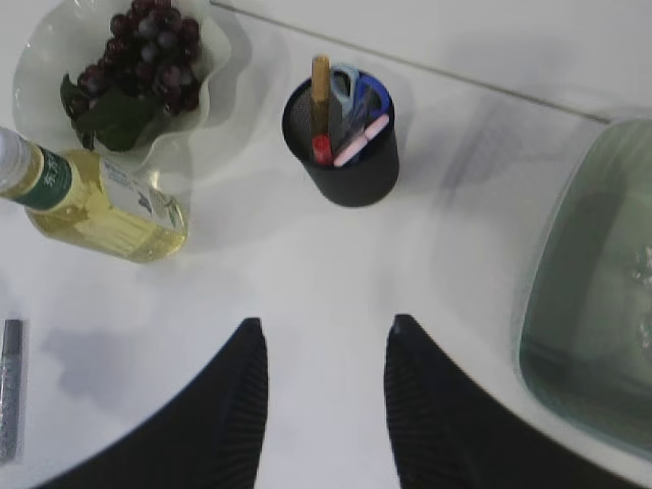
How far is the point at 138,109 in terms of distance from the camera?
0.472 metres

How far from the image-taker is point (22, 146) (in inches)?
12.00

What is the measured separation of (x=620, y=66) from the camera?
0.428 meters

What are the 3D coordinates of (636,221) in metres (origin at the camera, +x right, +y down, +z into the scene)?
(0.238, -0.003, 0.390)

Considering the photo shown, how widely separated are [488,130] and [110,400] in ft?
1.352

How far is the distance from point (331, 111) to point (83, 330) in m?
0.310

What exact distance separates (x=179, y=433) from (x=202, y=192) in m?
0.429

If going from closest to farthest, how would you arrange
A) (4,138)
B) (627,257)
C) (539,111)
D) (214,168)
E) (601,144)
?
1. (4,138)
2. (601,144)
3. (627,257)
4. (539,111)
5. (214,168)

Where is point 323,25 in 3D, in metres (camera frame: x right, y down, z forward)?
(-0.005, -0.202, 0.508)

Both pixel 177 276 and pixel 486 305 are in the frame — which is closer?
pixel 486 305

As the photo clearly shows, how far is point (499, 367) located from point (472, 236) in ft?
0.346

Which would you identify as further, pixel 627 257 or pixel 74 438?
pixel 74 438

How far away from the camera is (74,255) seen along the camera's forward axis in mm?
495

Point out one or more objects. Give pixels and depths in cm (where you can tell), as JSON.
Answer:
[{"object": "pen holder", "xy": [336, 137]}, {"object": "basket", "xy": [569, 307], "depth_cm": 38.5}]

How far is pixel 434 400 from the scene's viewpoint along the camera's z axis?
8.1 cm

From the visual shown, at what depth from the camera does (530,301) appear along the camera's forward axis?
1.054ft

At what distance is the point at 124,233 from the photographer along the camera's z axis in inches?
15.66

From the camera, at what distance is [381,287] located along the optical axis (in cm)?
42.5
